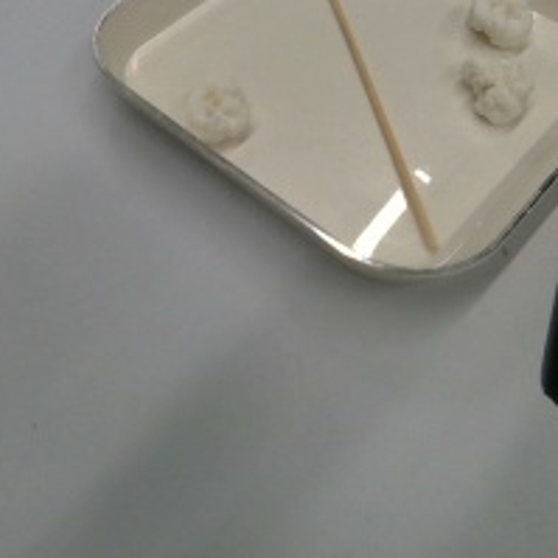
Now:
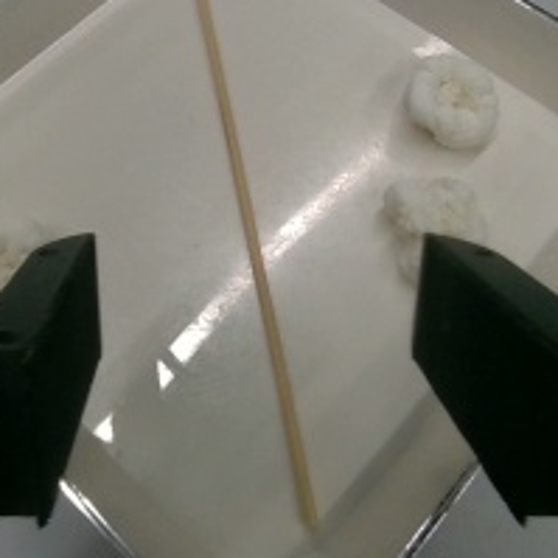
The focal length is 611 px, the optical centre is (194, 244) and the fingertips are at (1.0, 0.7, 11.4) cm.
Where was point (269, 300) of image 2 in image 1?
[388, 128]
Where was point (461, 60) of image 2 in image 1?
out of view
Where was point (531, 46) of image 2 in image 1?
out of view
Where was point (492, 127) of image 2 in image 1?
[529, 31]
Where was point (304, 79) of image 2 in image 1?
[396, 11]
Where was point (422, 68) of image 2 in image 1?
out of view
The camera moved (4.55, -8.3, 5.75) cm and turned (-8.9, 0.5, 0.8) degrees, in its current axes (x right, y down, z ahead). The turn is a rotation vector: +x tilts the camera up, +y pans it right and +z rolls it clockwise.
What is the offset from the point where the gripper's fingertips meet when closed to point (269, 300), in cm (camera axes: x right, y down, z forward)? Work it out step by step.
Match in image 1: (388, 128)
Lens distortion: small
Without the rotation = (388, 128) rotated by (8.9, -0.5, -0.8) degrees = (388, 23)
Parallax in y = 23 - 300 = -277 px
Pixels from centre = 23 - 244 = -221 px
Depth = (focal length × move down - pixels from centre × move ahead) / parallax = (611 × (-8.3) - (-221) × 5.75) / (-277) = (-5071.3 - (-1270.75)) / (-277) = -3800.55 / (-277) = 13.7 cm
Right of the camera = (x - centre x) × depth / focal length = (269 - 194) × 13.7 / 611 = 1.7 cm
Down from the camera = (y - centre y) × depth / focal length = (300 - 244) × 13.7 / 611 = 1.3 cm
From the fingertips = (right, down, depth) - fingertips = (1.7, 1.3, 13.7) - (1.0, 0.7, 11.4) = (0.7, 0.6, 2.3) cm
Would closing now pinch that exact spot? no
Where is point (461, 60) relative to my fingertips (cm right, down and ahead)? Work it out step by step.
Match in image 1: out of view, so can't triangulate
Depth ≈ 14.7 cm
Right of the camera = (x - centre x) × depth / focal length = (461 - 194) × 14.7 / 611 = 6.4 cm
Down from the camera = (y - centre y) × depth / focal length = (60 - 244) × 14.7 / 611 = -4.4 cm
From the fingertips = (right, down, depth) - fingertips = (6.4, -4.4, 14.7) - (1.0, 0.7, 11.4) = (5.4, -5.1, 3.3) cm
Would closing now pinch that exact spot? no
